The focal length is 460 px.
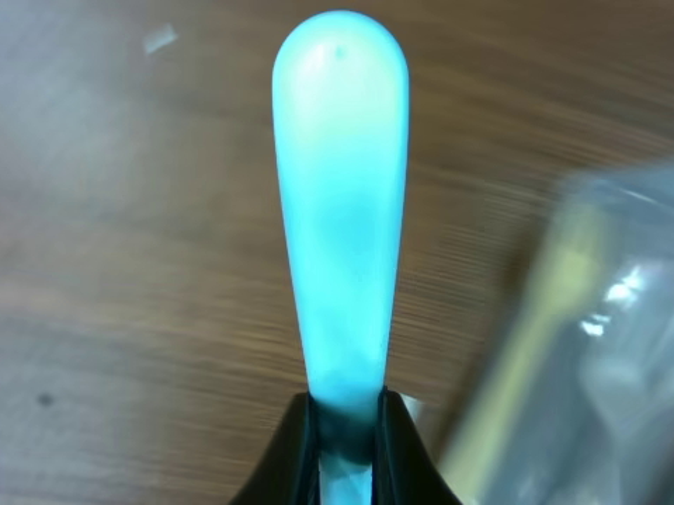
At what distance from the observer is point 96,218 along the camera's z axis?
19.3 cm

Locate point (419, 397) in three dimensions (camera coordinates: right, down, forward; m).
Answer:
(0.039, 0.070, 0.217)

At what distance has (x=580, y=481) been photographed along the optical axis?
23.2 cm

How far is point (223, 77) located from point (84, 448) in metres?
0.175

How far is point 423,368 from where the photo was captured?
21.5cm

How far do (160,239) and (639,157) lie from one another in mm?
221

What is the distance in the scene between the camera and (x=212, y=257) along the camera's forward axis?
0.199 meters

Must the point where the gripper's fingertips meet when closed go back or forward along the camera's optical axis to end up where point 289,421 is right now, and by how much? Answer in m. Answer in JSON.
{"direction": "back", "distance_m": 0.017}

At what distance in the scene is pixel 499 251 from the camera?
209mm

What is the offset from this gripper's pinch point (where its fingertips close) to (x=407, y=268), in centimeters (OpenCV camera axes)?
(3.0, -2.7, 11.2)

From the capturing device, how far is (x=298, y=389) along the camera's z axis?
211 millimetres

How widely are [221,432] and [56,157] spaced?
139mm

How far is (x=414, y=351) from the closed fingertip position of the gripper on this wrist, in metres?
0.124

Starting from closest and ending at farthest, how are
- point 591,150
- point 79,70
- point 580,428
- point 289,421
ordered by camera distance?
point 289,421 → point 79,70 → point 591,150 → point 580,428

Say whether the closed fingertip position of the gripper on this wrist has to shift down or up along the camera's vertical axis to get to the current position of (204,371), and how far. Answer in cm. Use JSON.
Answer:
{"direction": "down", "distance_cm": 2.0}

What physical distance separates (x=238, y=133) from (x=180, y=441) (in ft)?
0.464

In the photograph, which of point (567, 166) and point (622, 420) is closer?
point (567, 166)

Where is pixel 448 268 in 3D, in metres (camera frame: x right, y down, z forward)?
(0.051, 0.007, 0.209)

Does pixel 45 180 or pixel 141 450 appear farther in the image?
pixel 141 450

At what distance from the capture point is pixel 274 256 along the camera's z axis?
0.201 meters

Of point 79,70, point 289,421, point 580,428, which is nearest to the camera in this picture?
point 289,421

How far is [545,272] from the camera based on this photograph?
0.698 feet

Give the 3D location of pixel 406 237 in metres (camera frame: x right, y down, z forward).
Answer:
(0.031, -0.007, 0.204)

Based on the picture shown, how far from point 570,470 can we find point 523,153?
16.5 cm

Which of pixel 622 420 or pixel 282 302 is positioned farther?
pixel 622 420

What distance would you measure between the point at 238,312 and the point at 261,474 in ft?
0.478

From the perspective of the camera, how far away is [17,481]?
0.207m
